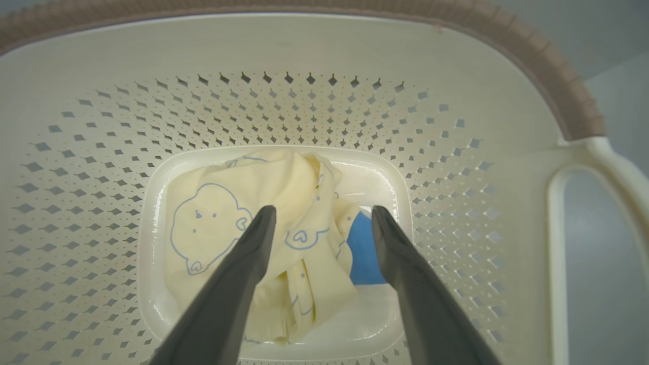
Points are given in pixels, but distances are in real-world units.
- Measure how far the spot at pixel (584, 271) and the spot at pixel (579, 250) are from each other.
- 24 millimeters
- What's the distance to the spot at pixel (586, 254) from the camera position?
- 257 millimeters
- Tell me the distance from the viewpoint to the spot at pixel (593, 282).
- 254 millimeters
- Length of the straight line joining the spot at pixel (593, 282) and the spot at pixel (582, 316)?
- 38 millimeters
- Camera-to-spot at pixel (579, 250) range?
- 258 millimeters
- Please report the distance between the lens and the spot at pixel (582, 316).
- 248 millimeters
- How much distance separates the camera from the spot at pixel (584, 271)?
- 255 millimeters
